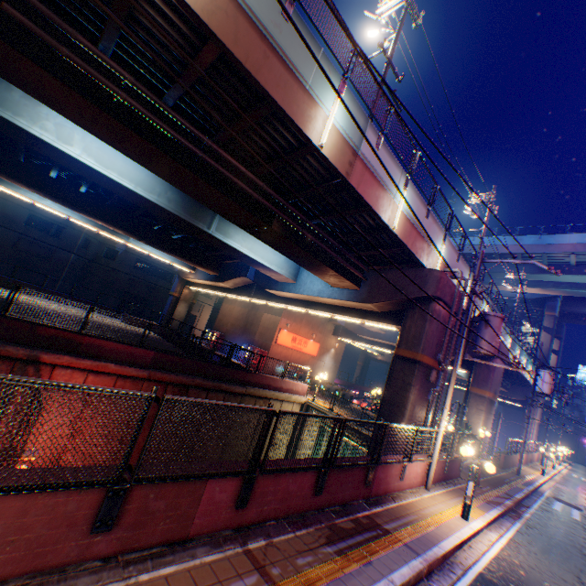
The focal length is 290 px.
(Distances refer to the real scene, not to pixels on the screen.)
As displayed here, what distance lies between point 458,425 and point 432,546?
68.0 feet

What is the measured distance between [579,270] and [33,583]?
168ft

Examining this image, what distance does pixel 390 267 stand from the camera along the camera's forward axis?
52.6 feet

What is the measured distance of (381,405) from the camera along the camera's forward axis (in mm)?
14539

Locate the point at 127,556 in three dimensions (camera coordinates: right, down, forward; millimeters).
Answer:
(-2274, 3622, 4031)

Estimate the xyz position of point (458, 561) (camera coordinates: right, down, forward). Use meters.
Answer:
(4.09, 6.65, 7.25)

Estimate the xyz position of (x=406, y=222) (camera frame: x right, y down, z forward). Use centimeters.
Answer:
(501, -314, 1298)

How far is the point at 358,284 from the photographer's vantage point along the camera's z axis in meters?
16.9

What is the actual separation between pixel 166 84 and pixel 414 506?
14.9m

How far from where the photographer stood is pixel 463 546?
8.13 metres

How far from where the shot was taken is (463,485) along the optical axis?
1349cm

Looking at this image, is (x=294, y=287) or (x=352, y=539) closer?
(x=352, y=539)

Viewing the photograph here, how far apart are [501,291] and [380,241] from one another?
167 ft

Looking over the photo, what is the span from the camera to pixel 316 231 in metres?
13.7

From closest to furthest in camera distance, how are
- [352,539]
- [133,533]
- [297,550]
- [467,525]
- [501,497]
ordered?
1. [133,533]
2. [297,550]
3. [352,539]
4. [467,525]
5. [501,497]

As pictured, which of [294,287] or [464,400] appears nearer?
[294,287]

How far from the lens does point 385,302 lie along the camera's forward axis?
15.7 meters

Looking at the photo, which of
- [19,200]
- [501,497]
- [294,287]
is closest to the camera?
[501,497]

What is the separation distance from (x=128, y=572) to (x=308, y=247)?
39.2 feet

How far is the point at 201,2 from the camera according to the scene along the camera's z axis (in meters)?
6.19

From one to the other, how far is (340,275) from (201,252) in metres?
16.6

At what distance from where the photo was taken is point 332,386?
90.7ft

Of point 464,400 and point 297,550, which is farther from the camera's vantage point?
point 464,400
